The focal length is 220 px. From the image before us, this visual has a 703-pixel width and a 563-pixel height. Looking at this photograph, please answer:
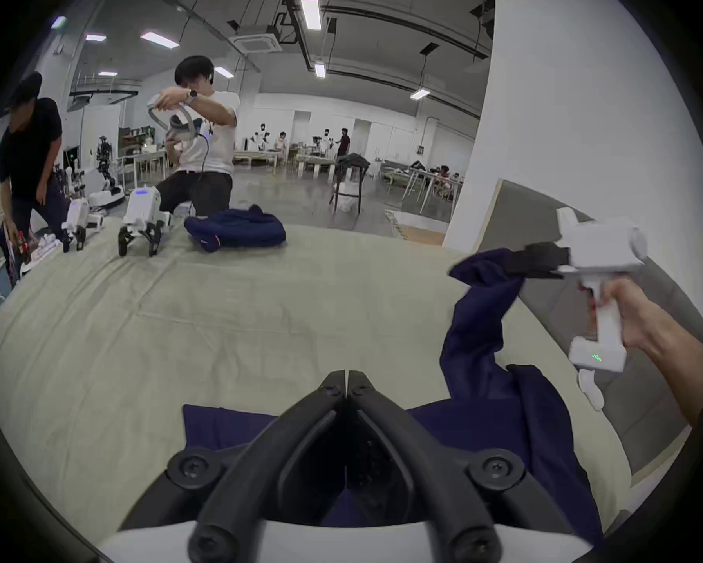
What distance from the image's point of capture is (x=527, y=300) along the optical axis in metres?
0.632

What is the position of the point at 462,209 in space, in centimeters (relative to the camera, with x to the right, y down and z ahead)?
(69.4, -44.9, 124.0)

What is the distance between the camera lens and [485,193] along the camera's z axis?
40.13 inches

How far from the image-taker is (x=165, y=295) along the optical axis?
1.187 ft

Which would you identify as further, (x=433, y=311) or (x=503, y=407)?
(x=433, y=311)

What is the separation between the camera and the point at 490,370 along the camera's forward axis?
34.8 cm

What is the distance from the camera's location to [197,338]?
30.6 centimetres

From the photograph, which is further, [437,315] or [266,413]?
[437,315]

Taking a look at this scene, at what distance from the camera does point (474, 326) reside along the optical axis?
1.129 feet

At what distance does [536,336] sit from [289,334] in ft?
2.199

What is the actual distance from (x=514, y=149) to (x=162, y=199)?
1.784 m

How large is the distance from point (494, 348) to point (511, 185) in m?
0.748

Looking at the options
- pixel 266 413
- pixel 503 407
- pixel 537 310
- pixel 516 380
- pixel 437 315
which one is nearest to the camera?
pixel 266 413

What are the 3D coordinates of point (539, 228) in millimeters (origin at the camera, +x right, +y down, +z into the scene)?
(660, -184, 586)

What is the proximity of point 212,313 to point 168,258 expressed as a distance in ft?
0.922

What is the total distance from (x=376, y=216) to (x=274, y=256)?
2667mm

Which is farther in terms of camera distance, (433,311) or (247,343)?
(433,311)

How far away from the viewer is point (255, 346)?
32.9 cm

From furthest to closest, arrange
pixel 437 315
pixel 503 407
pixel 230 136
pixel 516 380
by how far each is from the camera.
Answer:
pixel 230 136, pixel 437 315, pixel 516 380, pixel 503 407

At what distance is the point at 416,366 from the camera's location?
0.359m

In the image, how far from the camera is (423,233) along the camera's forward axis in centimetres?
273.6

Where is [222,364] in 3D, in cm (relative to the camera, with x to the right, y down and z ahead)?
(-19.4, 12.4, 28.4)

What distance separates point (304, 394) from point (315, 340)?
105 mm
